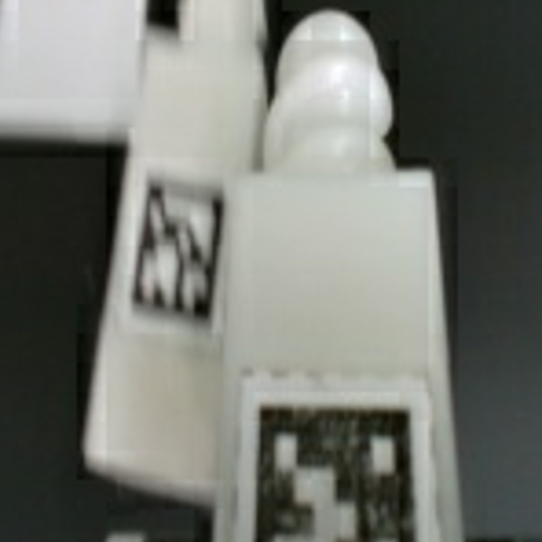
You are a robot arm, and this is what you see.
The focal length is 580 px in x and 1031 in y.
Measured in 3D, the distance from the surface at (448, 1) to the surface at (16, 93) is 13.4 cm.
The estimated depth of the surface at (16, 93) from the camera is 18.1 cm.
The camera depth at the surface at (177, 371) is 13.2 cm.
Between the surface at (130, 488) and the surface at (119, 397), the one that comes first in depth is the surface at (119, 397).
